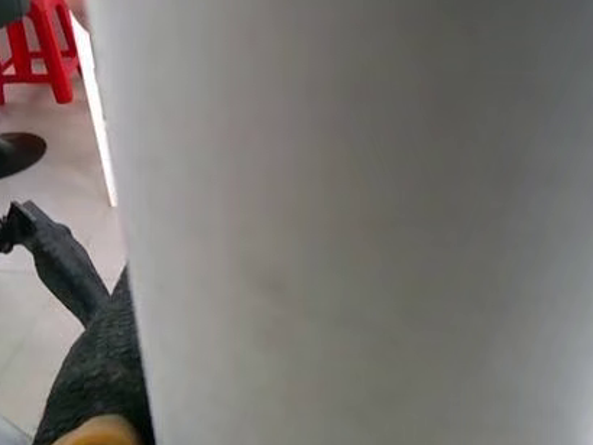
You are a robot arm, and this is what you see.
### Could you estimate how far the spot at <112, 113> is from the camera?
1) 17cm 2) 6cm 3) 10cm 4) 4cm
2)

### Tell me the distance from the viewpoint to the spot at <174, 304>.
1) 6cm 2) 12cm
1)

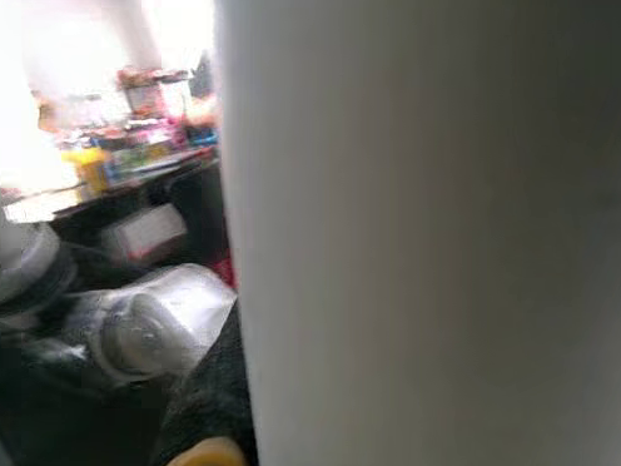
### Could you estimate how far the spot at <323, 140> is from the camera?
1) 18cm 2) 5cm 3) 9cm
2)

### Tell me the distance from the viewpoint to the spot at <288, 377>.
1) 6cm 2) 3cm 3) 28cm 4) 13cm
1)

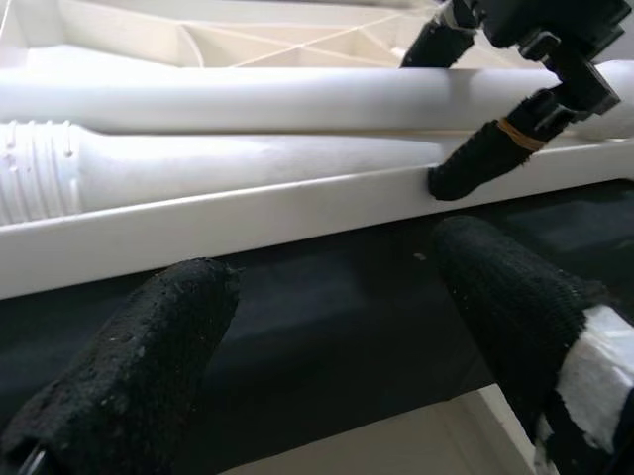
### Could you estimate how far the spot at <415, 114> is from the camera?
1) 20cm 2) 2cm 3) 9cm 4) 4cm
1)

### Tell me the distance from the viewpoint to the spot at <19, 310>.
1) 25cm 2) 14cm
2)

